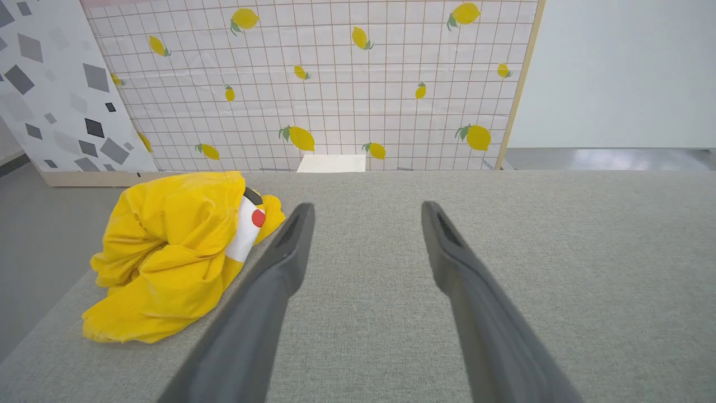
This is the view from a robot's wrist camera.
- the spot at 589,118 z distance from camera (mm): 1006
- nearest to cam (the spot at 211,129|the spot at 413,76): spot at 413,76
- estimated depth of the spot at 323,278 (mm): 256
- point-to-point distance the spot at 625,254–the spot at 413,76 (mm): 670
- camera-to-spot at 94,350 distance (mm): 215
